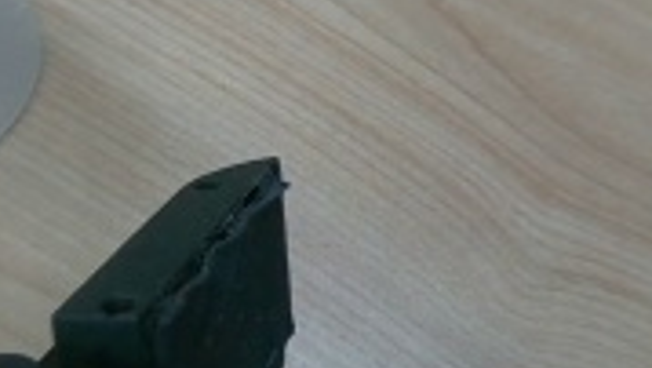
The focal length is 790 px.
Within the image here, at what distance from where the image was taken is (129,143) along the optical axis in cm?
17.0

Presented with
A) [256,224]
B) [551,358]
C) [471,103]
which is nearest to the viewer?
[256,224]

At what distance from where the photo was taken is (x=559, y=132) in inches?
6.92

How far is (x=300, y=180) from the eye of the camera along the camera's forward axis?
16.8cm

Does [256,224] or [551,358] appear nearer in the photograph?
[256,224]

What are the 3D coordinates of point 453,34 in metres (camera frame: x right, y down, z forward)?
(0.030, -0.035, 0.184)

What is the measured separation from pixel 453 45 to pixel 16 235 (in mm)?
98

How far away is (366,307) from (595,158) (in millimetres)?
63

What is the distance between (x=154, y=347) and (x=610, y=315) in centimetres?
11.5

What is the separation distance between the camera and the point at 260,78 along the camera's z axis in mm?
177

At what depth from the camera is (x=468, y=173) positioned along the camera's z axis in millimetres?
170

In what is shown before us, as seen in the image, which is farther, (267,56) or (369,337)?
(267,56)

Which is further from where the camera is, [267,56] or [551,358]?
[267,56]

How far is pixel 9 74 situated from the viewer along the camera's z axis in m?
0.172

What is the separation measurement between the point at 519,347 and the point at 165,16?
104 millimetres

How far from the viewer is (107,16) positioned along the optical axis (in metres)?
0.181

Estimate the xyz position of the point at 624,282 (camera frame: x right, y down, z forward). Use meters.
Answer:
(0.064, 0.021, 0.162)

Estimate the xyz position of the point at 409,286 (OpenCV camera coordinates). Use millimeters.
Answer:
(17, 20, 160)

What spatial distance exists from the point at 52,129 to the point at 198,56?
0.032m

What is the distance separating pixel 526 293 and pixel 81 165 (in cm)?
9.2

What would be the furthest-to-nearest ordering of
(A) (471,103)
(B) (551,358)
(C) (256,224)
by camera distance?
(A) (471,103) > (B) (551,358) > (C) (256,224)

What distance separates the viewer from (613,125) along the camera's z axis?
0.581ft

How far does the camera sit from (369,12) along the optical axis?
0.608 feet
